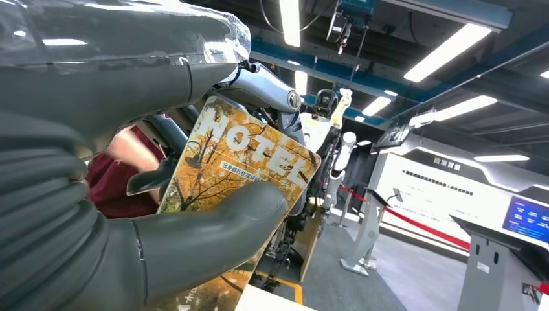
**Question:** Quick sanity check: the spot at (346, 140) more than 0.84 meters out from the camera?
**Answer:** Yes

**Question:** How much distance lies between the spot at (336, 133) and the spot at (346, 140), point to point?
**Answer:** 0.07 meters

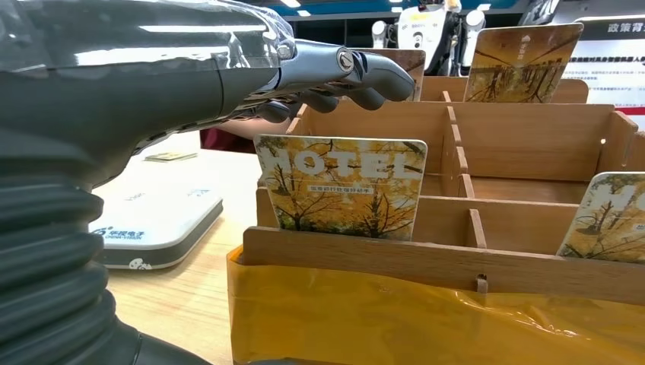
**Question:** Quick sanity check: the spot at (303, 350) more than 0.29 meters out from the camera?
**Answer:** No

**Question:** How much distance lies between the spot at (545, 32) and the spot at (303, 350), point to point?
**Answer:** 0.19 meters

